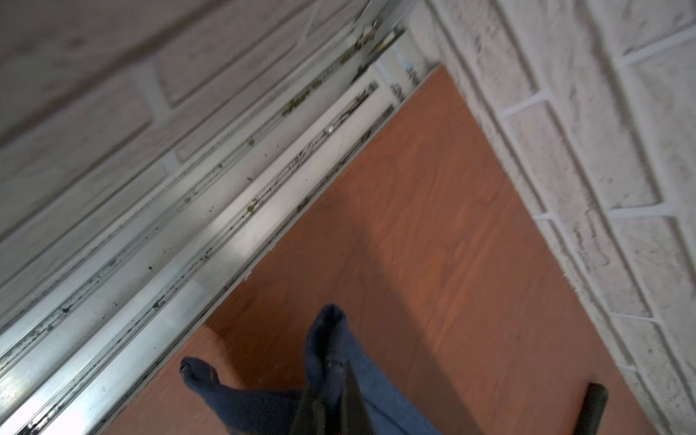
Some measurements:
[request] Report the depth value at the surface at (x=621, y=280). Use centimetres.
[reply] Approximately 35.2 cm.
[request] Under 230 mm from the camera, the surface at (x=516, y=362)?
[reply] No
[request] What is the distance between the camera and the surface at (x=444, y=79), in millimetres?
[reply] The depth is 295 mm.
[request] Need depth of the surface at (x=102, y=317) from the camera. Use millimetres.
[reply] About 181 mm from the camera.
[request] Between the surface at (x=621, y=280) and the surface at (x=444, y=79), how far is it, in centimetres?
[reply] Close to 32.6 cm.
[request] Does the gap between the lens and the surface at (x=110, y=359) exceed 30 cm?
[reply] No
